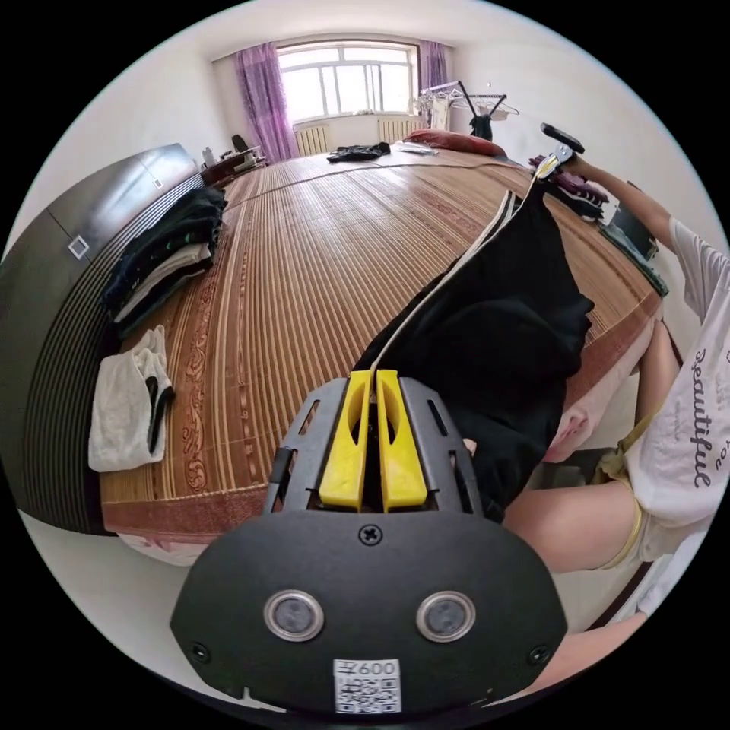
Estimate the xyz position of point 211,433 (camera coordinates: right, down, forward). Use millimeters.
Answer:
(-292, 113, 323)

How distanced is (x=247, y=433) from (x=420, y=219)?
802 mm

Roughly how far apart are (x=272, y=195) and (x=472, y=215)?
99.4cm

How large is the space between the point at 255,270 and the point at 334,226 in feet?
0.982

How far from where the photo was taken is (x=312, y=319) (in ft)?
1.422

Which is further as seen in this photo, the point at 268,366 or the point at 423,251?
the point at 423,251

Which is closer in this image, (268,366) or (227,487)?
(227,487)

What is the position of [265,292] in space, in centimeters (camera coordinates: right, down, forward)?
(-26.3, -19.8, 48.2)

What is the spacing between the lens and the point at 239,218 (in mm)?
745

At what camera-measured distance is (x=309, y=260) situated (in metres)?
0.535

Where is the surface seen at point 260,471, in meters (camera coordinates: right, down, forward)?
(-0.172, 0.158, 0.292)

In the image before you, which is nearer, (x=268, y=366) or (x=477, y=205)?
(x=268, y=366)

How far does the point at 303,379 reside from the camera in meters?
0.366

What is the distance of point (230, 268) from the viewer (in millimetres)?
555

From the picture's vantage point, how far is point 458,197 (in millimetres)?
732

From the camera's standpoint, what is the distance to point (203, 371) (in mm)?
387

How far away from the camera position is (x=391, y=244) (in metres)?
0.557

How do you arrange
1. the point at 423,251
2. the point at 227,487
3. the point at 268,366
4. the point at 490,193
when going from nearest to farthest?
the point at 227,487
the point at 268,366
the point at 423,251
the point at 490,193

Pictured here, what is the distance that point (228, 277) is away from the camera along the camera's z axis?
533mm

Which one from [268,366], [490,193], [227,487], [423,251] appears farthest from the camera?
[490,193]

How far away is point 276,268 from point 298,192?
680 mm

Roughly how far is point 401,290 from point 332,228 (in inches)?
14.67

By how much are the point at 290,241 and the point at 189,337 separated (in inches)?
16.47
